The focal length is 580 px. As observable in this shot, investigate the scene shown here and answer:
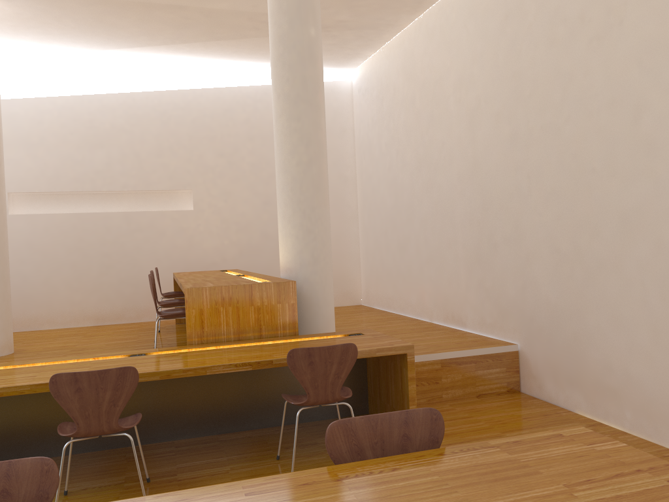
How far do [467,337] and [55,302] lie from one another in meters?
4.90

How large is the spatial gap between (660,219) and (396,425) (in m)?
2.28

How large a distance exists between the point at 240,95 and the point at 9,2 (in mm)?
2844

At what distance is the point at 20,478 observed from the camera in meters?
1.52

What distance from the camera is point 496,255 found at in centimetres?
481

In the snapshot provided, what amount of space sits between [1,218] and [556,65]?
188 inches

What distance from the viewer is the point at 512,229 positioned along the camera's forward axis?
4.58m

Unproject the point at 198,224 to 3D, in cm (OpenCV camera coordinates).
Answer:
(-174, -34, 744)

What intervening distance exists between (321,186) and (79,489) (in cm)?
265

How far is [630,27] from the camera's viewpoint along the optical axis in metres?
3.37

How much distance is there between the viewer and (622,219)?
3.49 metres

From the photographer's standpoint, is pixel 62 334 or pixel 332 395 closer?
pixel 332 395

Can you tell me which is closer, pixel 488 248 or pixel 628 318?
pixel 628 318

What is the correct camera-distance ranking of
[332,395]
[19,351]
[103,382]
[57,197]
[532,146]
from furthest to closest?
[57,197]
[19,351]
[532,146]
[332,395]
[103,382]

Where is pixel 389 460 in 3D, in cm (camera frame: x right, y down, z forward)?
(15, 59, 165)

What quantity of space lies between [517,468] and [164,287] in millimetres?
6341

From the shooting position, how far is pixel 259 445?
3602 mm

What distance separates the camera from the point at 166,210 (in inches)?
297

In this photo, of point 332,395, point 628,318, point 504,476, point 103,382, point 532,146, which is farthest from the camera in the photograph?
point 532,146

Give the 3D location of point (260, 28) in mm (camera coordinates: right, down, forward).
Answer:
(-792, -2376, 6188)

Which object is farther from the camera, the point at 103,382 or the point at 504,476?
the point at 103,382

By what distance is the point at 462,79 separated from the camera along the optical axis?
17.1 ft

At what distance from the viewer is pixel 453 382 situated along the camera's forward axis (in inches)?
173
